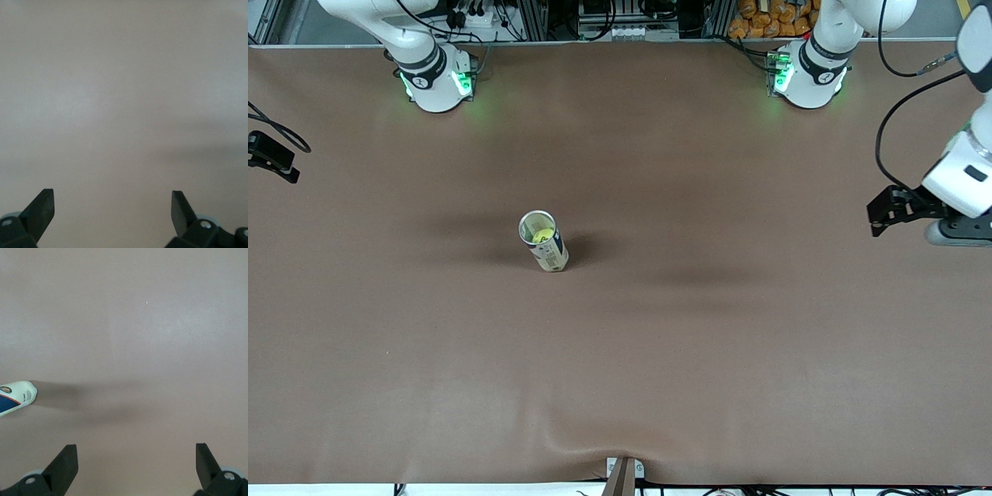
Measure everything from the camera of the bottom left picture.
Would a move to the left bring the gripper in line with the can at column 5, row 399? Yes or no?
Answer:
yes
Along the direction of approach, how far does the can at column 5, row 399 lie ahead of the tips (centimetres)? Leave out the unit.
Answer:
29.8
